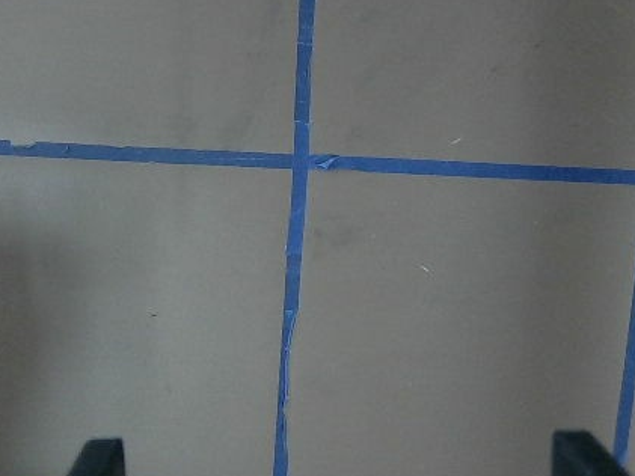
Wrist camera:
From where the picture was taken, the spot at pixel (480, 231) is about 47.3 centimetres away.
The depth at the spot at pixel (249, 118) is 44.9 centimetres.
The spot at pixel (480, 231) and the spot at pixel (249, 118) are 17.0 centimetres apart.
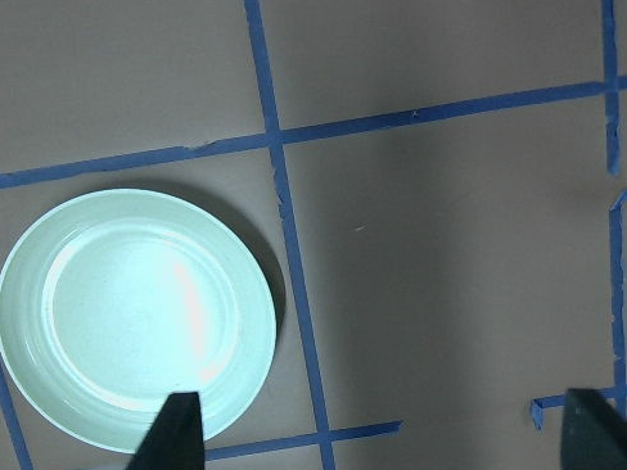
From where the picture was taken, the spot at pixel (330, 428) is about 46.8 centimetres away.
The depth at the spot at pixel (626, 158) is 42.3 centimetres.
The spot at pixel (181, 426) and the spot at pixel (175, 239) are 31.2 centimetres apart.
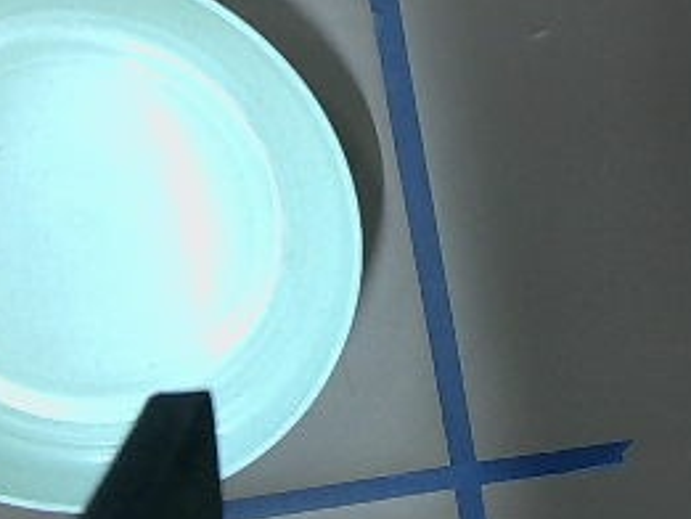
From where the picture was taken, the spot at pixel (443, 329) is about 45.1 centimetres away.
The depth at the spot at pixel (377, 379) is 46.0 centimetres.
The spot at pixel (443, 329) and the spot at pixel (377, 379) are 3.1 centimetres apart.
